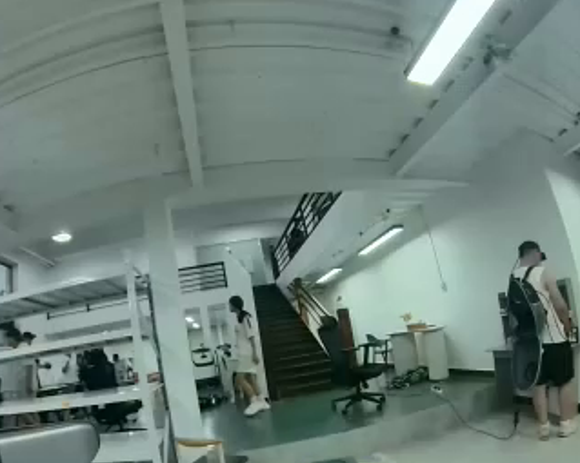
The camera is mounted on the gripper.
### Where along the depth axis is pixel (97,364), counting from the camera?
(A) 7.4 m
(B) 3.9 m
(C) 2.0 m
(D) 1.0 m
(C)

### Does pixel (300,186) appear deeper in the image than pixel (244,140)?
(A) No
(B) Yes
(B)

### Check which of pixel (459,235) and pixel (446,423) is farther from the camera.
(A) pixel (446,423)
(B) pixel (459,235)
(B)

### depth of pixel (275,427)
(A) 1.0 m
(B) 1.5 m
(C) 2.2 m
(C)

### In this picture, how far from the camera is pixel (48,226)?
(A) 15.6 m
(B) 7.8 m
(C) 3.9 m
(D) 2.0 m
(D)

